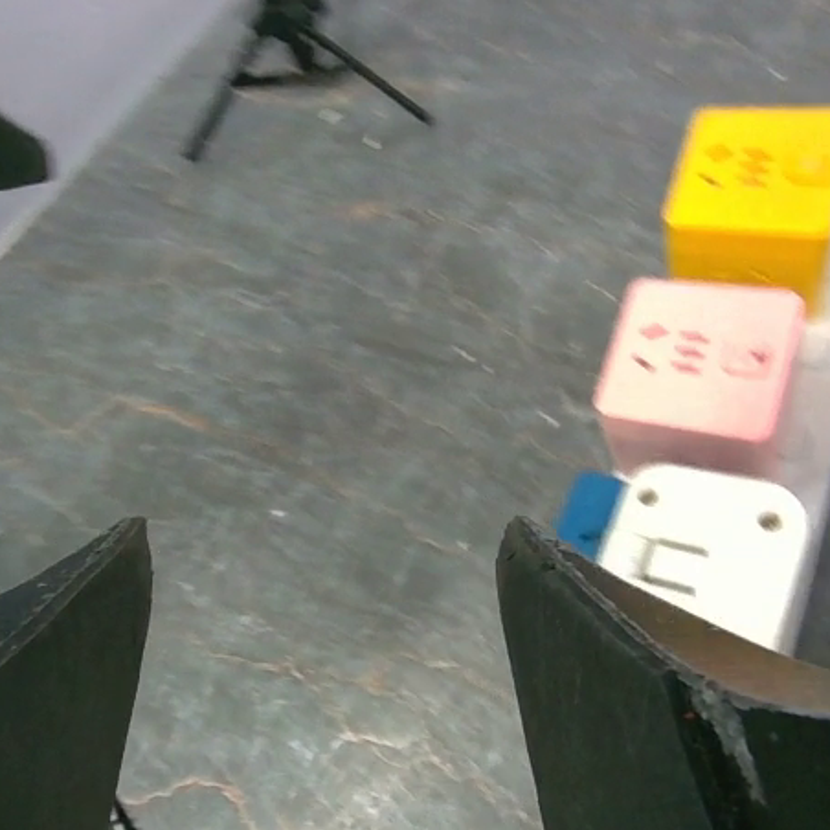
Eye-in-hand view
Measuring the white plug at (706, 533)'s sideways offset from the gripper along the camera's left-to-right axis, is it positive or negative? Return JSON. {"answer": "positive"}
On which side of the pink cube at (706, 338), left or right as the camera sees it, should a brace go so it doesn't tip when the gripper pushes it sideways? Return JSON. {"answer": "right"}
